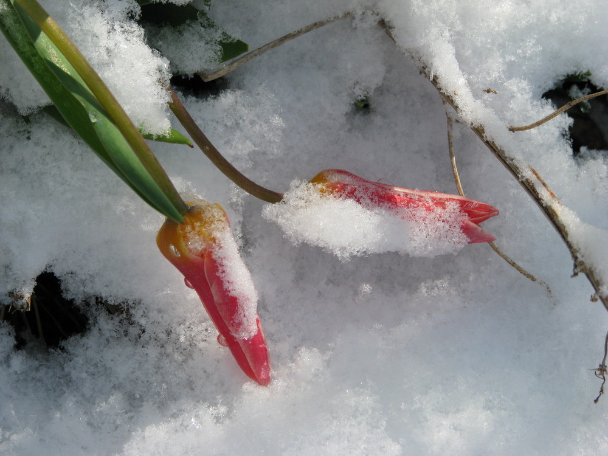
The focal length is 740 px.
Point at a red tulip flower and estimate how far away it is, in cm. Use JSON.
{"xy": [407, 200], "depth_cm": 22.4}
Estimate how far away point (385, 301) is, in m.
0.252
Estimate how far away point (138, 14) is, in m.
0.229
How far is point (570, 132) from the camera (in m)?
0.259
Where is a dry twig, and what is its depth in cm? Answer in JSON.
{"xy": [462, 194], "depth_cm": 24.0}
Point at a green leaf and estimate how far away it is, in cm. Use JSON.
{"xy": [152, 137], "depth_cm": 21.8}
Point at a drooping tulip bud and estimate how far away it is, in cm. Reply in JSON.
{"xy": [218, 283], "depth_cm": 20.8}
